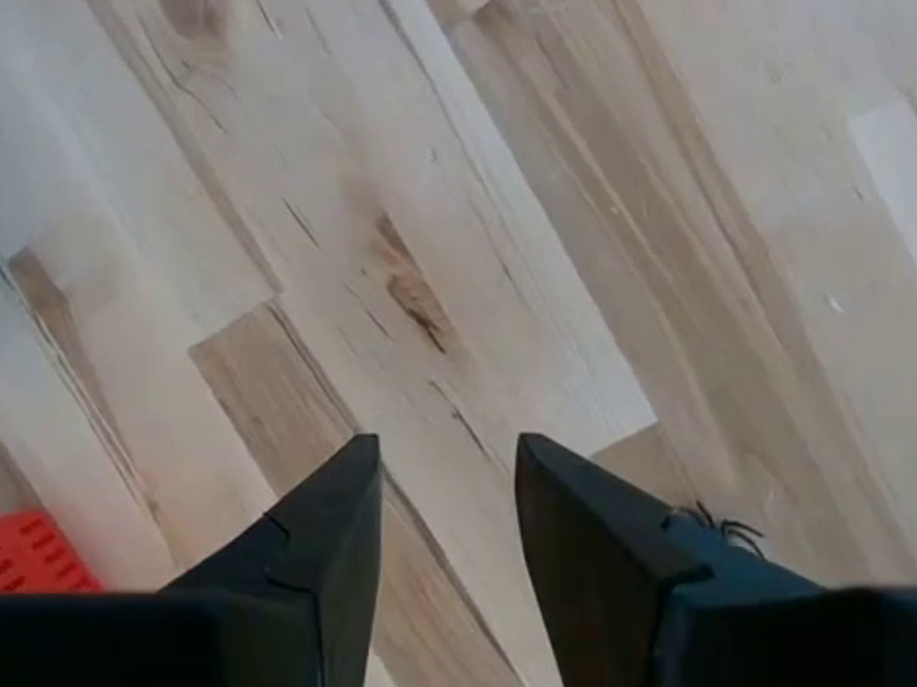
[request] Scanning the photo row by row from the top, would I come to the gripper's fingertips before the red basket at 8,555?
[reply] Yes.
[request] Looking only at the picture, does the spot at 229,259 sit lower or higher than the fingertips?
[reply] Higher.
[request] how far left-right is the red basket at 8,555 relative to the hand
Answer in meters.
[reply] Left 0.146 m.
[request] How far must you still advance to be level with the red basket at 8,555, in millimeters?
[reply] 84 mm.
